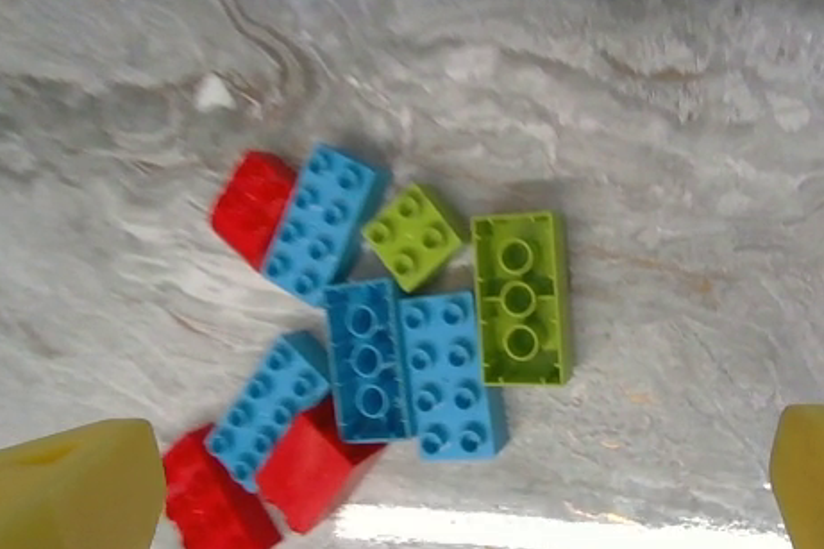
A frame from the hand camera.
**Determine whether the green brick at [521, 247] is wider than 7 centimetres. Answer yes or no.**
No

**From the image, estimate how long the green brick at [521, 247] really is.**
~6.4 centimetres

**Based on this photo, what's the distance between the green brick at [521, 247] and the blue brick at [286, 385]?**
~11.8 centimetres

